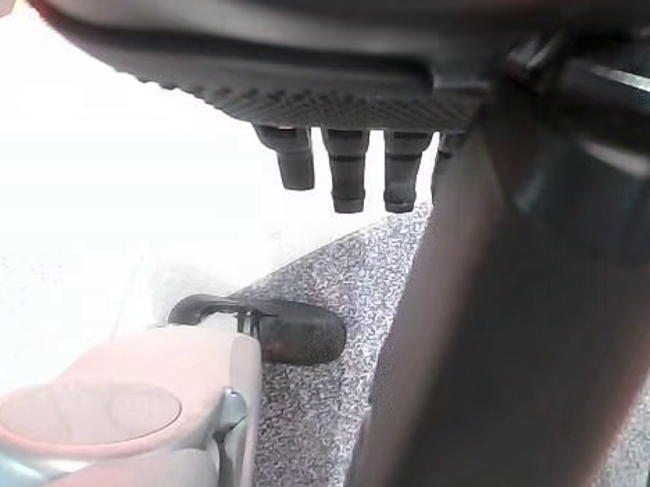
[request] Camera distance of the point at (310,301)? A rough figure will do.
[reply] I'd say 55 cm.
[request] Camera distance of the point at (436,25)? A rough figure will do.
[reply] I'd say 6 cm.
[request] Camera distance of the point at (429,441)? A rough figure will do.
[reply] I'd say 8 cm.
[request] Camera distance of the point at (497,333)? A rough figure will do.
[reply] I'd say 6 cm.
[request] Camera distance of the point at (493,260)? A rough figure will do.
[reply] I'd say 6 cm.
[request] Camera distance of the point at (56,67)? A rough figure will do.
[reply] I'd say 56 cm.
